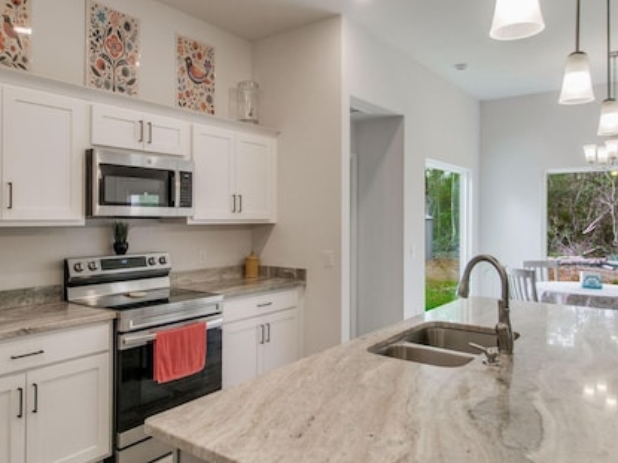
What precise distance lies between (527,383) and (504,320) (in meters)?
0.36

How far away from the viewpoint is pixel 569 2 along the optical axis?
345 cm

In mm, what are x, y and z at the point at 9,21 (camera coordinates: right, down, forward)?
(-1693, -1185, 2780)

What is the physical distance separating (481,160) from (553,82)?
1.26 m

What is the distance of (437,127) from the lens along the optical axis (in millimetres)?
5286

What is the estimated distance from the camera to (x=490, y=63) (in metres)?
4.85

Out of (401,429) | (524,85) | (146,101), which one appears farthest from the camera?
(524,85)

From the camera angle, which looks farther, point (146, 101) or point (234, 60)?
point (234, 60)

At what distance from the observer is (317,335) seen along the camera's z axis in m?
3.89

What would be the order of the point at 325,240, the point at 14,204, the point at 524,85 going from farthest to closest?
the point at 524,85
the point at 325,240
the point at 14,204

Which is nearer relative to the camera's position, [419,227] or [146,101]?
[146,101]

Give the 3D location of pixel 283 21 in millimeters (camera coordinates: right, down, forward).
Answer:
(-200, -1661, 3884)

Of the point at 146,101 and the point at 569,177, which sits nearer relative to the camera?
the point at 146,101

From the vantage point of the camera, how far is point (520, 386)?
1.45 m

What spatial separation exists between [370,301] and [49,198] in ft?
10.5

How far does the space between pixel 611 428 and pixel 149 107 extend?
2.97 m

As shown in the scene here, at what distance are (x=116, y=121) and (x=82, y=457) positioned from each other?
1911 mm

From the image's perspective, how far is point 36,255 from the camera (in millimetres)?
2852

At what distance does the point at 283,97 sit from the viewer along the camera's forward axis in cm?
408

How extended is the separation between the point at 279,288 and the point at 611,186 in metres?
4.38

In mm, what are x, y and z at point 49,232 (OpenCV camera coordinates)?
(-1559, 12, 2919)

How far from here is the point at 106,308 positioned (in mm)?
2691

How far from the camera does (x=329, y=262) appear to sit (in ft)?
12.5
